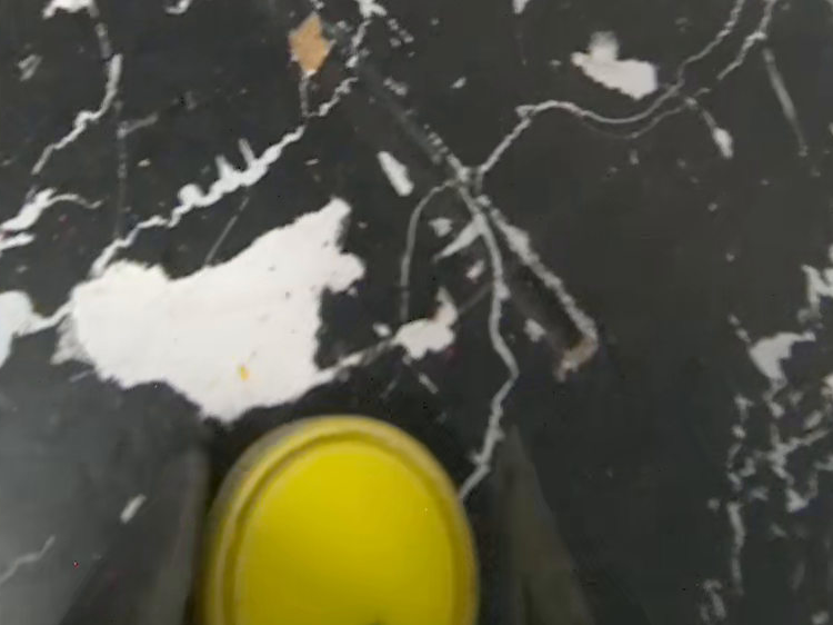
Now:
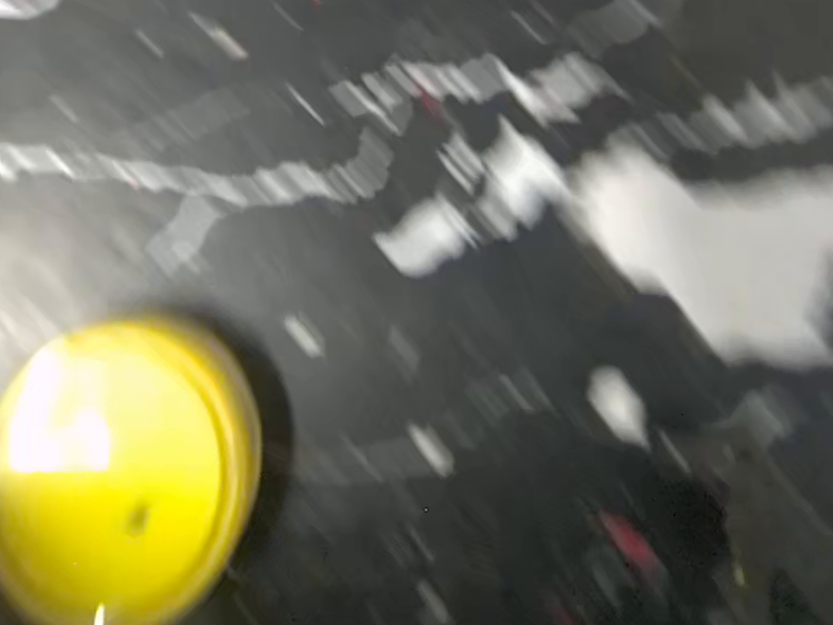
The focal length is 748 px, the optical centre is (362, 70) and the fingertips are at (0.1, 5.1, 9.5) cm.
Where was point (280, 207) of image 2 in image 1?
out of view
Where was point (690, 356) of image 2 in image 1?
[187, 428]
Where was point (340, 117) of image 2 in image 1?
out of view
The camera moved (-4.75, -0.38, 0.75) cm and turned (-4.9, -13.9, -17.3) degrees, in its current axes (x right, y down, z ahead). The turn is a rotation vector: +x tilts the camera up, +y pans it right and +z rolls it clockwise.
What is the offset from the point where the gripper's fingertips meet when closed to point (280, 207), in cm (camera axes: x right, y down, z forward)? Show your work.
Same point in image 1: out of view, so can't triangulate
Depth by eye ~ 9.4 cm
Right of the camera = (x - centre x) * depth / focal length = (280 - 362) * 9.4 / 748 = -1.0 cm
Down from the camera = (y - centre y) * depth / focal length = (207 - 70) * 9.4 / 748 = 1.7 cm
From the fingertips = (right, down, depth) - fingertips = (-1.0, 1.7, 9.4) - (0.1, 5.1, 9.5) = (-1.1, -3.4, -0.1) cm
Between the fingers? no
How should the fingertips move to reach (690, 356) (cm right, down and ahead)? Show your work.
Same point in image 1: (187, 428)
Lens distortion: small
Corrected for the turn = (187, 428) rotated by (4.9, 13.9, 17.3) degrees = (290, 304)
Disparity in x = 290 - 690 = -400 px
Pixels from centre = 290 - 362 = -72 px
Depth = (focal length * move right - pixels from centre * move ahead) / disparity = (748 * (-4.75) - (-72) * 0.75) / (-400) = (-3553 - (-54)) / (-400) = -3499 / (-400) = 8.7 cm
Right of the camera ~ 3.9 cm
Down from the camera ~ 3.1 cm
From the fingertips = (right, down, depth) - fingertips = (3.9, 3.1, 8.7) - (0.1, 5.1, 9.5) = (3.8, -2.0, -0.8) cm
Between the fingers? no
